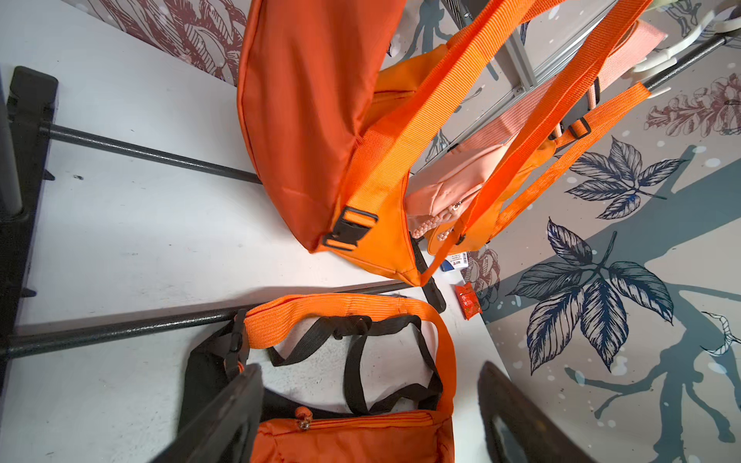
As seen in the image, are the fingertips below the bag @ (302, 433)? No.
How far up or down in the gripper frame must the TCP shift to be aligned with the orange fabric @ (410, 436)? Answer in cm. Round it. Down 28cm.
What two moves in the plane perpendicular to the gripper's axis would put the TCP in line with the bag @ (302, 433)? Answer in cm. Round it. Left 6cm, down 18cm.
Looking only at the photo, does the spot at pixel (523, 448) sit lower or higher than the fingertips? Lower.
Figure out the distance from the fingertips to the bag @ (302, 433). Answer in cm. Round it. Approximately 20cm.
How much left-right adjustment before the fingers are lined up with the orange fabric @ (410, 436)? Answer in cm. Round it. Right 5cm.
